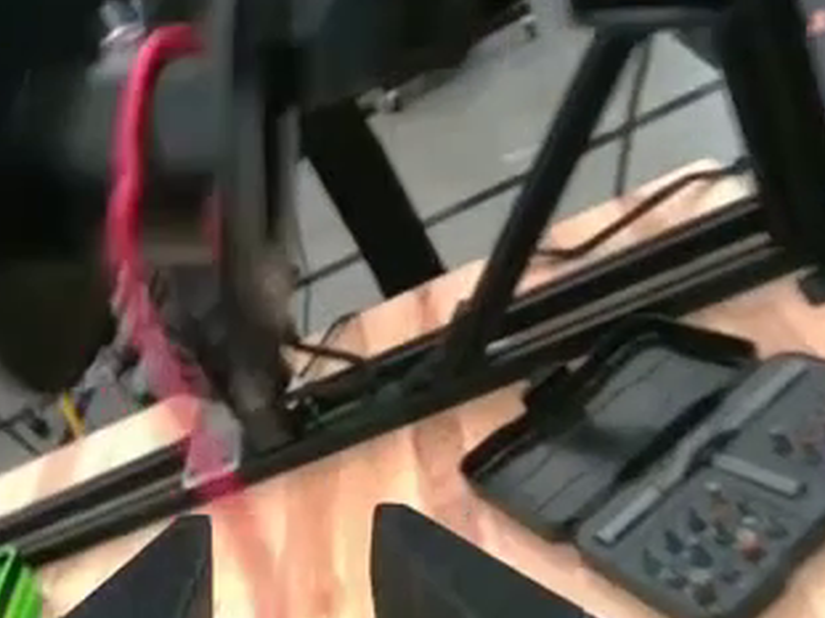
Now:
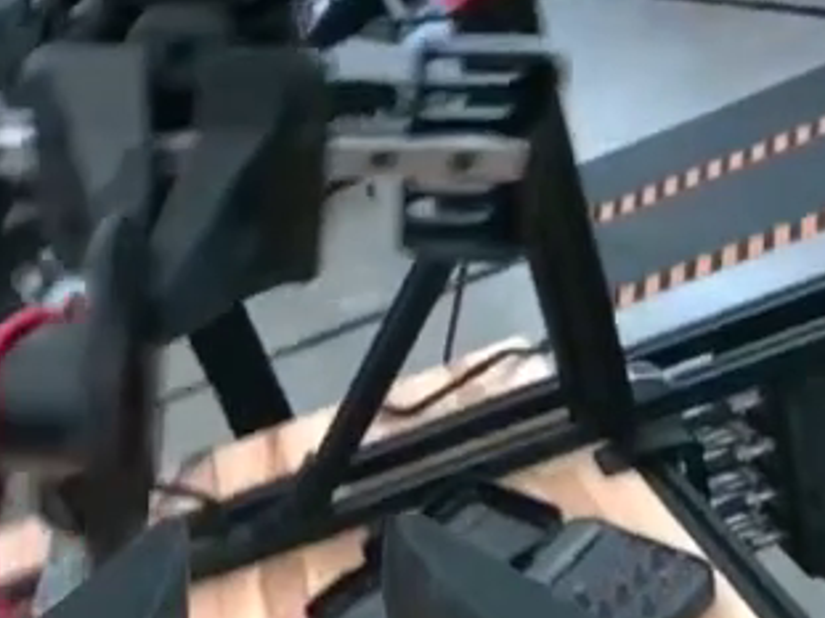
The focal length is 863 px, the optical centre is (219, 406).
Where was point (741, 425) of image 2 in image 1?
out of view
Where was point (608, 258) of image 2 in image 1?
[820, 76]
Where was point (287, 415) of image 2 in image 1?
[439, 270]
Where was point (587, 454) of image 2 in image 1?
[790, 283]
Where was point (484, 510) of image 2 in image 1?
[661, 354]
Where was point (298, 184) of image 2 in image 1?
moved
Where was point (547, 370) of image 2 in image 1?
[743, 191]
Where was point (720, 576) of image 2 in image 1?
out of view
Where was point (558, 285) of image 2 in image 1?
[755, 81]
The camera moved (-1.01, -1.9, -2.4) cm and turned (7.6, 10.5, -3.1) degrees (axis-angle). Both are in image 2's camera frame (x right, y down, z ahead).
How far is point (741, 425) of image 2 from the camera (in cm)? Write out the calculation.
Same point in image 1: out of view, so can't triangulate
Depth: about 60.8 cm
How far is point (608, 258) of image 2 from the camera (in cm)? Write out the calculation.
Same point in image 1: (820, 76)
Lens distortion: too large to triangulate
Depth: about 227.8 cm
